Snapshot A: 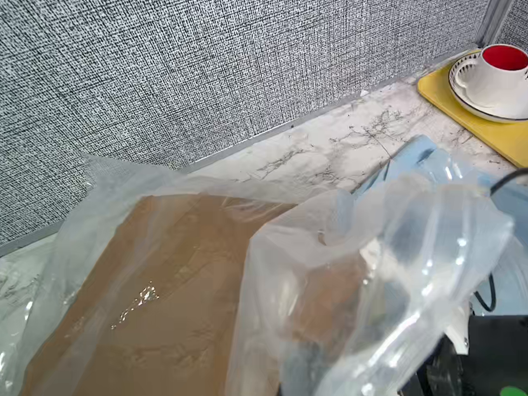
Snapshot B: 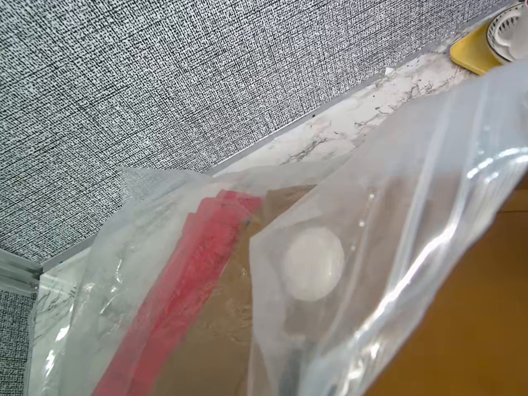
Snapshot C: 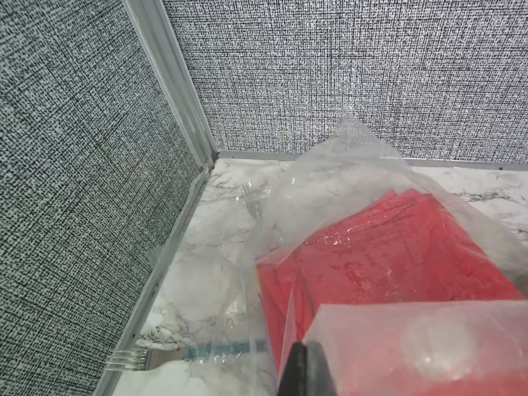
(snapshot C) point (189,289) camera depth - 43.7 centimeters
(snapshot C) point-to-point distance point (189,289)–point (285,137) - 33.5 centimeters
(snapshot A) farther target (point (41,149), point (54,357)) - point (41,149)
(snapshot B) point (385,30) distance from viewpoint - 52.3 centimeters
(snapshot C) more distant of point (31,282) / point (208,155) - point (208,155)
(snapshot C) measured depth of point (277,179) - 54.4 centimeters
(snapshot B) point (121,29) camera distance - 40.4 centimeters
